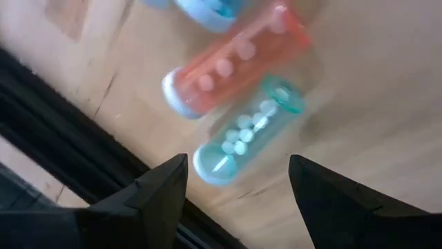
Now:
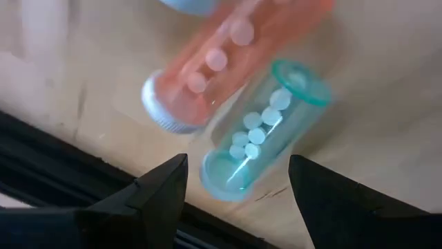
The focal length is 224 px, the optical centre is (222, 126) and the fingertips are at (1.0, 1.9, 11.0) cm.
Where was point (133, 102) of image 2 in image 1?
[152, 90]
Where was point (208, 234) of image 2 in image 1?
[191, 224]
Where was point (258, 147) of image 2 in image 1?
[245, 145]
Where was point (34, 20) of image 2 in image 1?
[94, 17]
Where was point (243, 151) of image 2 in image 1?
[233, 147]
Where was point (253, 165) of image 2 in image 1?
[240, 160]
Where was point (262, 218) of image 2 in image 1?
[241, 218]
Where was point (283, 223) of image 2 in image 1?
[259, 225]
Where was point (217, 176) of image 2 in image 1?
[208, 164]
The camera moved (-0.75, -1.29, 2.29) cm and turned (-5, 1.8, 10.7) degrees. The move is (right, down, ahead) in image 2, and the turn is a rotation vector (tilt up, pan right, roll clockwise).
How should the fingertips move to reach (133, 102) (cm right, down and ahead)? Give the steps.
Same point in image 1: (152, 90)
Lens distortion: small
Without the rotation = (152, 90) rotated by (5, -1.8, -10.7) degrees = (136, 84)
Disparity in y = 84 - 102 = -18 px
Pixels from centre = 84 - 126 = -42 px
Depth = (focal length · move down - pixels from centre · move ahead) / disparity = (224 · (-1.29) - (-42) · 2.29) / (-18) = (-288.96 - (-96.18)) / (-18) = -192.78 / (-18) = 10.7 cm
Right of the camera = (x - centre x) · depth / focal length = (133 - 222) · 10.7 / 224 = -4.3 cm
Down from the camera = (y - centre y) · depth / focal length = (102 - 126) · 10.7 / 224 = -1.1 cm
Offset = (right, down, depth) - fingertips = (-4.3, -1.1, 10.7) - (1.0, 1.9, 11.0) = (-5.3, -3.0, -0.3) cm
Between the fingers? no
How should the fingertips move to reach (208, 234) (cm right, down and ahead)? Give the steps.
Same point in image 1: (191, 224)
Lens distortion: small
Without the rotation = (191, 224) rotated by (5, -1.8, -10.7) degrees = (201, 206)
Disparity in y = 206 - 234 = -28 px
Pixels from centre = 206 - 126 = 80 px
Depth = (focal length · move down - pixels from centre · move ahead) / disparity = (224 · (-1.29) - 80 · 2.29) / (-28) = (-288.96 - 183.2) / (-28) = -472.16 / (-28) = 16.9 cm
Right of the camera = (x - centre x) · depth / focal length = (208 - 222) · 16.9 / 224 = -1.1 cm
Down from the camera = (y - centre y) · depth / focal length = (234 - 126) · 16.9 / 224 = 8.1 cm
Offset = (right, down, depth) - fingertips = (-1.1, 8.1, 16.9) - (1.0, 1.9, 11.0) = (-2.1, 6.2, 5.9) cm
Between the fingers? no
